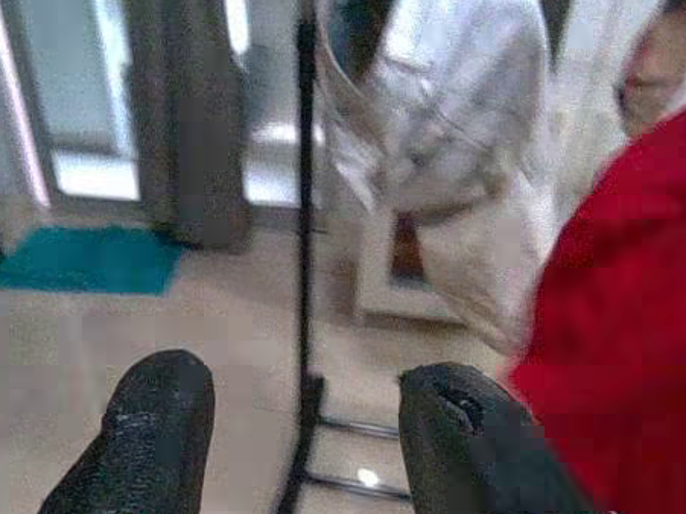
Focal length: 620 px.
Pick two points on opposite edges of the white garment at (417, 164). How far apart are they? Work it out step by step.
Physical span: about 24.3 cm
Edge pixels: (336, 169), (549, 158)
Span in pixels = sqrt((549 - 336)^2 + (169 - 158)^2) = 213 px
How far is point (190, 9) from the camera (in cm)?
124.8
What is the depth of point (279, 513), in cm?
97.1
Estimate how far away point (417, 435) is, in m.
0.087
